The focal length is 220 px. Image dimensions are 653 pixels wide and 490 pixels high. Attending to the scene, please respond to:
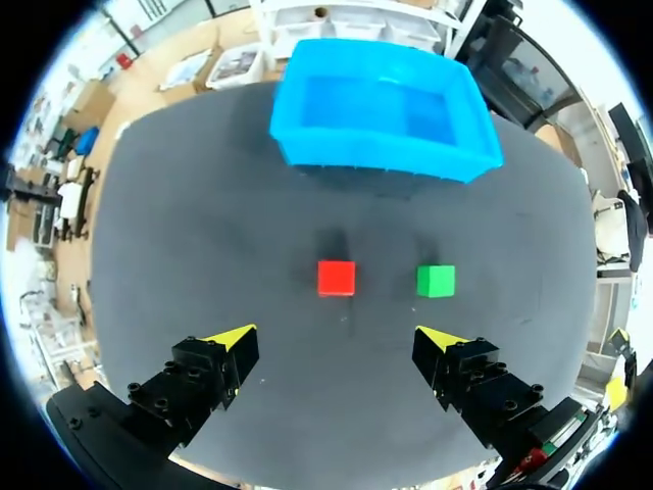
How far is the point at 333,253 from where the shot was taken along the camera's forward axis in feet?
0.709

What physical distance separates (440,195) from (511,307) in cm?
19.1

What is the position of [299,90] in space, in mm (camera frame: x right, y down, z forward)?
(-42, -186, 199)

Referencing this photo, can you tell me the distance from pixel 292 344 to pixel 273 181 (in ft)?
0.575

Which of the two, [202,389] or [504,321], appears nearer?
[202,389]

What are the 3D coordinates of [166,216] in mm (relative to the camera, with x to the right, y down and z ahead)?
(-214, -42, 209)

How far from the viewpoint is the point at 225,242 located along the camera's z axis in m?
0.211

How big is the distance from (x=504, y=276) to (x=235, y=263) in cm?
33.3

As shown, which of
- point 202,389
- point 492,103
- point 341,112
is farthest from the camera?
point 492,103

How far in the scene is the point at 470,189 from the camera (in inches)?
9.01

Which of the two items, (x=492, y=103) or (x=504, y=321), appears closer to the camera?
(x=504, y=321)

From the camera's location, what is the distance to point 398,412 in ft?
0.668

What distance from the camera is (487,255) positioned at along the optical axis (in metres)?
0.223

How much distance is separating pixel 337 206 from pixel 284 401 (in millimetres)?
231

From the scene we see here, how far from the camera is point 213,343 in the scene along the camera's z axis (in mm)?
76

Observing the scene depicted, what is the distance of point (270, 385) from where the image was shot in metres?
0.202

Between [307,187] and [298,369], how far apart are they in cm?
19.6

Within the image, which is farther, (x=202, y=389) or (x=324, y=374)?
(x=324, y=374)

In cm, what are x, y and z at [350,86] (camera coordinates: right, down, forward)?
(2.0, -22.3, 23.2)

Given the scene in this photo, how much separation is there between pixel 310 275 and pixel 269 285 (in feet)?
0.143

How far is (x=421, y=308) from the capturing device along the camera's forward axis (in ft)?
0.705

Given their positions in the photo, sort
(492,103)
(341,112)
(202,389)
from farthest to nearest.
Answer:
1. (492,103)
2. (341,112)
3. (202,389)

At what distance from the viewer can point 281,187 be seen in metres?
0.219
